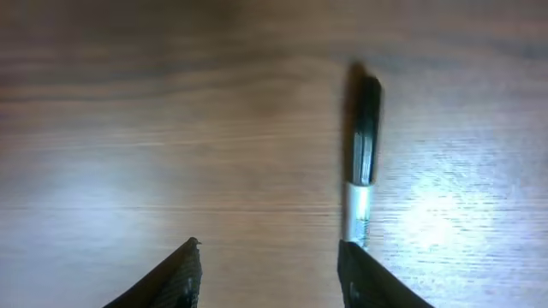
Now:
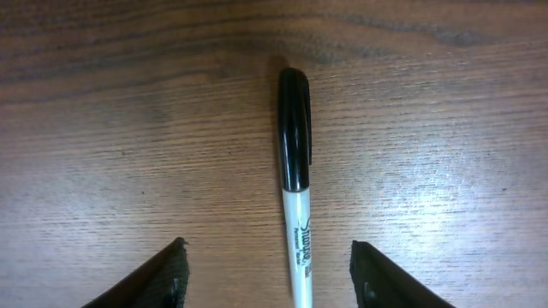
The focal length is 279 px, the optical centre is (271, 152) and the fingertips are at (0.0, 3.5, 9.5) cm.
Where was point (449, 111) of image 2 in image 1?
[512, 118]
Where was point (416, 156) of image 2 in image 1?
[475, 157]
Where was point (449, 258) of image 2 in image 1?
[496, 253]
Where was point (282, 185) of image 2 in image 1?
[348, 179]
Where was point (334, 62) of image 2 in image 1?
[410, 71]
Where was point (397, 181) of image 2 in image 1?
[454, 180]
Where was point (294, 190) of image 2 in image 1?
[361, 185]
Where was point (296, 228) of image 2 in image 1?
[358, 219]
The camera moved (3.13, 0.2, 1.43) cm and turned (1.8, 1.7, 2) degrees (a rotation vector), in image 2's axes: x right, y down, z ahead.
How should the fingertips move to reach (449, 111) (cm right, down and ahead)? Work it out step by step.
In image 1: (512, 118)
Lens distortion: small
Without the rotation = (512, 118) rotated by (-1.8, -1.7, -2) degrees = (496, 120)
Shift in x = 496 - 449 = 47 px
Pixels from centre = 496 - 271 = 225 px
Depth = (focal length * move right - pixels from centre * move ahead) / shift = (279 * 3.13 - 225 * 1.43) / 47 = (873.27 - 321.75) / 47 = 551.52 / 47 = 11.7 cm
Right of the camera = (x - centre x) * depth / focal length = (449 - 271) * 11.7 / 279 = 7.5 cm
Down from the camera = (y - centre y) * depth / focal length = (111 - 152) * 11.7 / 279 = -1.7 cm
Offset = (right, down, depth) - fingertips = (7.5, -1.7, 11.7) - (0.0, 3.5, 9.5) = (7.5, -5.2, 2.2) cm
Between the fingers? no
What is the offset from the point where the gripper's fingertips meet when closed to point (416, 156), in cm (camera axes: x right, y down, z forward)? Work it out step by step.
In image 1: (475, 157)
Lens distortion: small
Without the rotation = (475, 157) rotated by (-1.8, -1.7, -2) degrees = (463, 159)
Shift in x = 463 - 416 = 47 px
Pixels from centre = 463 - 271 = 192 px
Depth = (focal length * move right - pixels from centre * move ahead) / shift = (279 * 3.13 - 192 * 1.43) / 47 = (873.27 - 274.56) / 47 = 598.71 / 47 = 12.7 cm
Right of the camera = (x - centre x) * depth / focal length = (416 - 271) * 12.7 / 279 = 6.6 cm
Down from the camera = (y - centre y) * depth / focal length = (156 - 152) * 12.7 / 279 = 0.2 cm
Offset = (right, down, depth) - fingertips = (6.6, 0.2, 12.7) - (0.0, 3.5, 9.5) = (6.6, -3.3, 3.2) cm
Between the fingers? no
